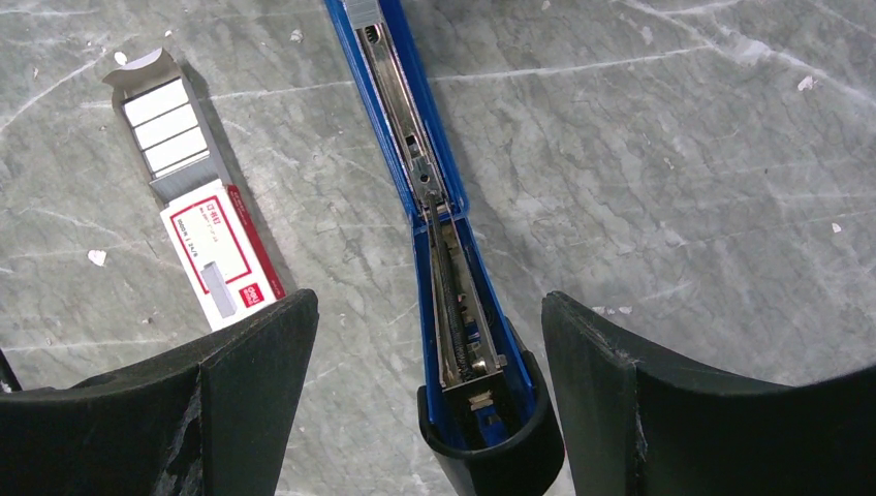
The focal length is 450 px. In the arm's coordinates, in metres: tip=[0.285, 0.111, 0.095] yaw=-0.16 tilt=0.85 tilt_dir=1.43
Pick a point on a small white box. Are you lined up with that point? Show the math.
Small white box: pixel (208, 222)
Where the gripper would land, going straight down: (428, 302)
Error right in the picture ≈ -0.115 m
Error up in the picture ≈ 0.027 m
Picture right, in the arm's axes = (cos(yaw), sin(yaw)) = (cos(-0.16), sin(-0.16)) = (0.987, -0.159)
Picture up, in the arm's axes = (-sin(yaw), cos(yaw)) = (0.159, 0.987)
Move = error right · picture right + error up · picture up = -0.115 · (0.987, -0.159) + 0.027 · (0.159, 0.987) = (-0.109, 0.045) m
Target = tip + move = (0.285, 0.111) + (-0.109, 0.045) = (0.176, 0.156) m
Length of the move = √((-0.109)² + 0.045²) = 0.118 m
Lined up (within 0.02 m)? 0.118 ≥ 0.02, so no
